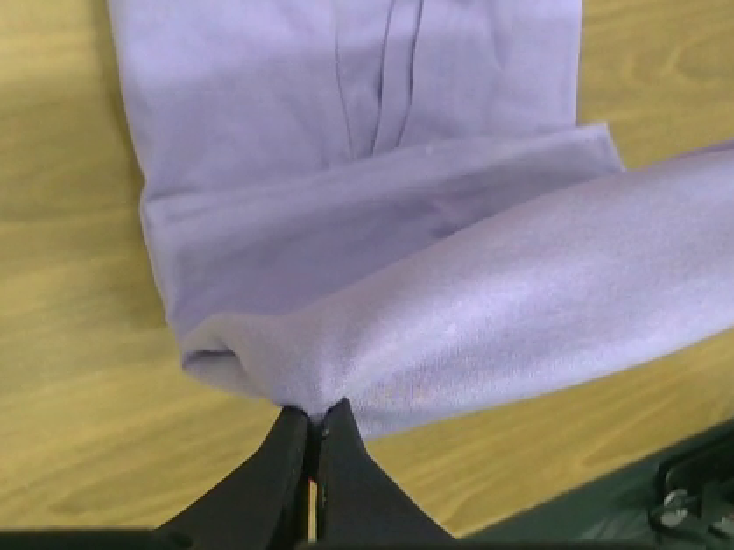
Prompt: Depth to pixel x=228, y=424, please. [cm]
Response: The camera is 32.3 centimetres from pixel x=228, y=424.

Prompt: What is the distance between the camera and pixel x=465, y=368, in cm?
Response: The depth is 15.5 centimetres.

Prompt: How much farther away does pixel x=338, y=112 sit than pixel x=705, y=218, in cm?
Response: It's 10.7 centimetres farther away.

Prompt: Is pixel x=86, y=310 located more distant from the camera compared to pixel x=253, y=512?
Response: yep

Prompt: Let me know the depth of pixel x=65, y=293. [cm]
Response: The camera is 27.5 centimetres from pixel x=65, y=293.

Prompt: Give an estimate of the distance between pixel x=253, y=512 and pixel x=705, y=218. [cm]
Response: Around 17.1 centimetres.

Prompt: Pixel x=65, y=293 from pixel x=338, y=112, distance, in cm?
Response: Roughly 14.0 centimetres in a straight line.

